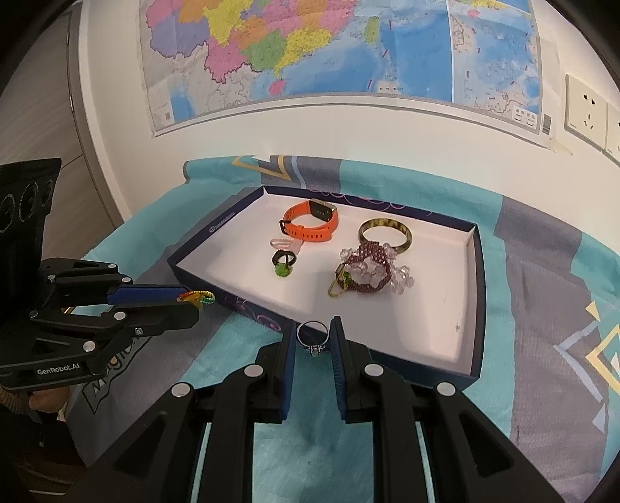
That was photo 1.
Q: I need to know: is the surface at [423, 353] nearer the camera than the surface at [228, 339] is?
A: Yep.
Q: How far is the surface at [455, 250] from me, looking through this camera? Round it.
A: The depth is 9 inches.
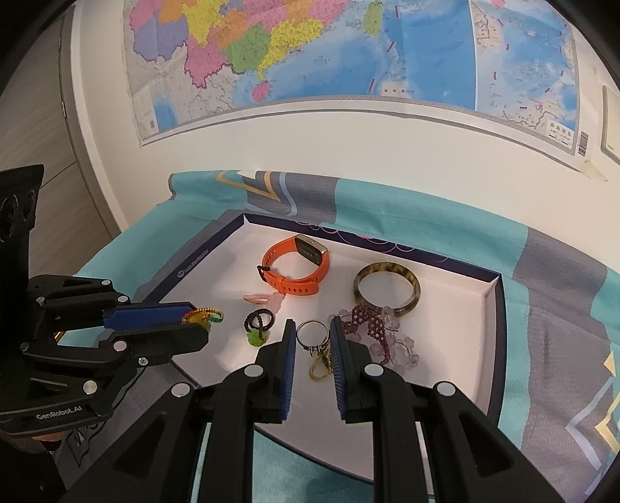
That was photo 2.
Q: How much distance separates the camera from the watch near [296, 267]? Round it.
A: 10 inches, roughly.
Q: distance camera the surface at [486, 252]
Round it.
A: The camera is 9 inches from the surface at [486, 252].
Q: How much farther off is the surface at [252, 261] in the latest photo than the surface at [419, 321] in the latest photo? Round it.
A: Something like 3 inches.
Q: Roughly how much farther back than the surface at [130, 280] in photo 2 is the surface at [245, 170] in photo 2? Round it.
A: Looks like 4 inches.
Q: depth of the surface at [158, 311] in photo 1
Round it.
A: It's 4 inches away.
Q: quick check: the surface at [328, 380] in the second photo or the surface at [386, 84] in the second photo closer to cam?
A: The surface at [328, 380] in the second photo is nearer the lens.
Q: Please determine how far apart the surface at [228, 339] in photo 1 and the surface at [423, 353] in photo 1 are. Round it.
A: ~6 inches
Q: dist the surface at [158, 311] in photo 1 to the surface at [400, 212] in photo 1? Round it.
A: They're about 10 inches apart.
